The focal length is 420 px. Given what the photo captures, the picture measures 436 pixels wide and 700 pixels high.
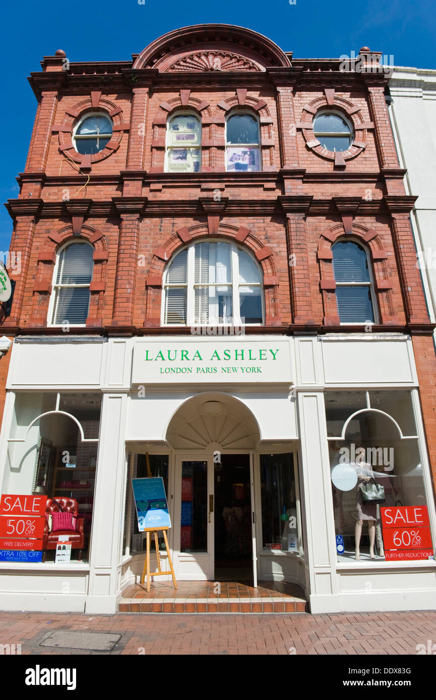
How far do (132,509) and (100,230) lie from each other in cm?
618

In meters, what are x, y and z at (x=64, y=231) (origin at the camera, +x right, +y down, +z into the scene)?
(-3.55, -2.73, 9.62)

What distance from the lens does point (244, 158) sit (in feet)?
34.0

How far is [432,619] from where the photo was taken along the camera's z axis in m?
6.64

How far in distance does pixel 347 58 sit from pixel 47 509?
12.8 m

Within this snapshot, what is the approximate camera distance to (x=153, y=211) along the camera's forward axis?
380 inches

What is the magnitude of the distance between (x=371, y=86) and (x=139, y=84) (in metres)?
5.99

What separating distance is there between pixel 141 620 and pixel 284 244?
25.3ft

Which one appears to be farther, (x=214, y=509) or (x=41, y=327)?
(x=214, y=509)

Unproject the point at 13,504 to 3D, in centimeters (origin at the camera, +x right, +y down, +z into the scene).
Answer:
(-384, 291, 781)

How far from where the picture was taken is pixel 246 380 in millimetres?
8023

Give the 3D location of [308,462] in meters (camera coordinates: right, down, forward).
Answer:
(1.68, 2.09, 7.73)

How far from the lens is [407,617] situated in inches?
268

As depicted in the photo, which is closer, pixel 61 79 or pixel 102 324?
pixel 102 324

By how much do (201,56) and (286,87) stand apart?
8.48 feet

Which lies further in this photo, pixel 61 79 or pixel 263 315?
pixel 61 79

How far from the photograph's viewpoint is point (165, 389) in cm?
816

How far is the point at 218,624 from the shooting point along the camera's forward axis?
6480 millimetres

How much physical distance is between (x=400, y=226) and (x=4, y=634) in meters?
10.6

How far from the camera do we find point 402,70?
11.0 meters

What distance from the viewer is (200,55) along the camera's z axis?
11.2 meters
